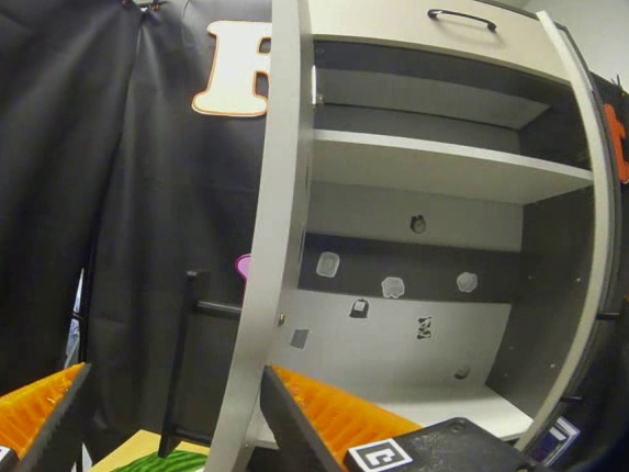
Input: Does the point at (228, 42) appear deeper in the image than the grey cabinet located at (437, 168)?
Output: yep
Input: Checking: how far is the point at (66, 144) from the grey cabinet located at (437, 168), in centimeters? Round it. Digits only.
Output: 61
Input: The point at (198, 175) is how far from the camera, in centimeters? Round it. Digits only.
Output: 71
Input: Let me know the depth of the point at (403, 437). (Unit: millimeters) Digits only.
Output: 85
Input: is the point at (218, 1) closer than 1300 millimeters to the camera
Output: yep
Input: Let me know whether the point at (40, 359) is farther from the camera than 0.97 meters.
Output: nope
